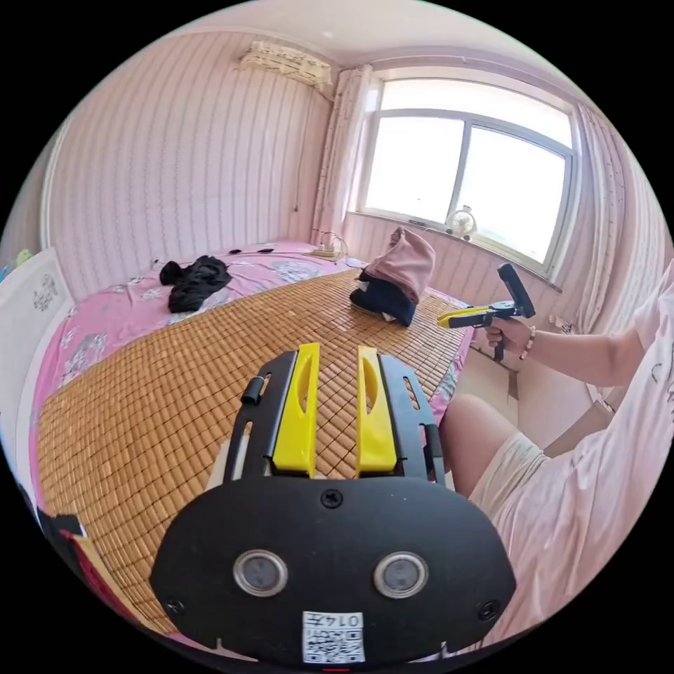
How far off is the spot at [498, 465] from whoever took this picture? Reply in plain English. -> The camera sees the spot at [498, 465] at a depth of 274 millimeters.
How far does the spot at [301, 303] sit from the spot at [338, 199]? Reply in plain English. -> The spot at [338, 199] and the spot at [301, 303] sit about 1789 millimeters from each other.
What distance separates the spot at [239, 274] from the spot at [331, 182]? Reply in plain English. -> The spot at [239, 274] and the spot at [331, 182] are 1674 millimeters apart.
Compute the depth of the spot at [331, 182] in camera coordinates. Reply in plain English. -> From where the picture was taken, the spot at [331, 182] is about 1845 millimeters away.
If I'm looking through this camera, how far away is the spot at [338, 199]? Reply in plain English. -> Looking through the camera, the spot at [338, 199] is about 1911 millimeters away.
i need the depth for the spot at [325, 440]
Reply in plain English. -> The spot at [325, 440] lies at roughly 396 millimeters from the camera.
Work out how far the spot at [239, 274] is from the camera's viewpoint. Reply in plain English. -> From the lens, the spot at [239, 274] is about 1148 millimeters away.
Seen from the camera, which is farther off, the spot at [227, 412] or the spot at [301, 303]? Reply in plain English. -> Of the spot at [227, 412] and the spot at [301, 303], the more remote from the camera is the spot at [301, 303].
